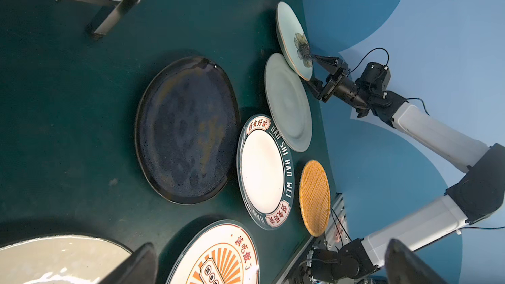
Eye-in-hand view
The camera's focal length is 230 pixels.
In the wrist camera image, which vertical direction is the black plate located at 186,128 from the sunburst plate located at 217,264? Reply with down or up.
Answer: up
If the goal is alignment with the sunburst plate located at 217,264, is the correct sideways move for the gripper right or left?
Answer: left
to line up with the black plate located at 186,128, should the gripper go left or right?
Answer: left
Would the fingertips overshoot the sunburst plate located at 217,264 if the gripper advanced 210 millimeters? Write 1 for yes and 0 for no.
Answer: 1
